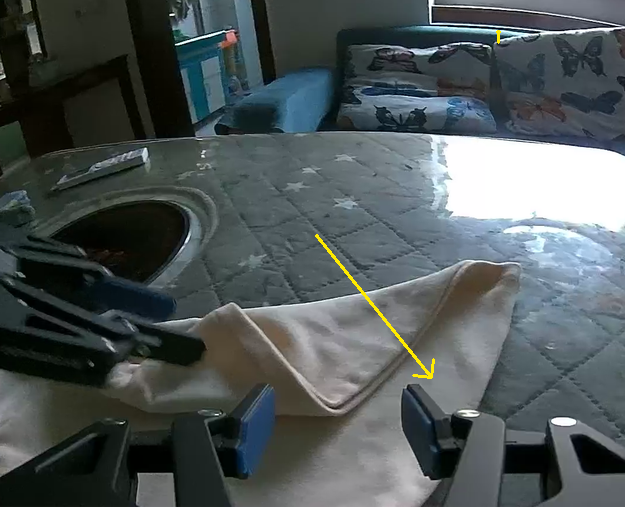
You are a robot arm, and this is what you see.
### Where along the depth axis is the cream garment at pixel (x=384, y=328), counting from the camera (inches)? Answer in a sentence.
Along the camera's viewing axis, the cream garment at pixel (x=384, y=328) is 10.7 in out.

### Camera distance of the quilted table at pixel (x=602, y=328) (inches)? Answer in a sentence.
The estimated depth of the quilted table at pixel (x=602, y=328) from the camera is 9.7 in.

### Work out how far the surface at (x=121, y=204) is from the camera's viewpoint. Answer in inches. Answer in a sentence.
The surface at (x=121, y=204) appears at a camera distance of 21.2 in.

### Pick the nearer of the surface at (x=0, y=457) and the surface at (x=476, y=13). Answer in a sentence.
Between the surface at (x=476, y=13) and the surface at (x=0, y=457), the nearer to the camera turns out to be the surface at (x=0, y=457).

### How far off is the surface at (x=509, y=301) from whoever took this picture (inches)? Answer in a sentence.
Along the camera's viewing axis, the surface at (x=509, y=301) is 11.1 in out.

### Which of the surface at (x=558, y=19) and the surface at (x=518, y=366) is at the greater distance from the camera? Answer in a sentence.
Between the surface at (x=558, y=19) and the surface at (x=518, y=366), the object deeper in the scene is the surface at (x=558, y=19).

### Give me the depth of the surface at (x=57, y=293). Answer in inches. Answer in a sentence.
The surface at (x=57, y=293) appears at a camera distance of 9.0 in.

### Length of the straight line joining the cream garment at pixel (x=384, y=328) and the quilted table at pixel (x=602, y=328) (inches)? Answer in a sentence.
The direct distance between the cream garment at pixel (x=384, y=328) and the quilted table at pixel (x=602, y=328) works out to 6.0 in.

